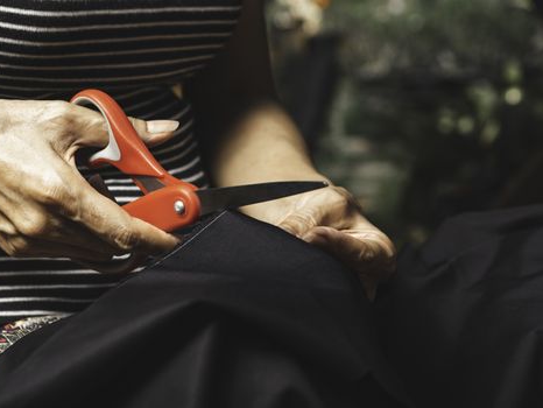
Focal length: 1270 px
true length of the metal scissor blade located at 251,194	9.2 cm.
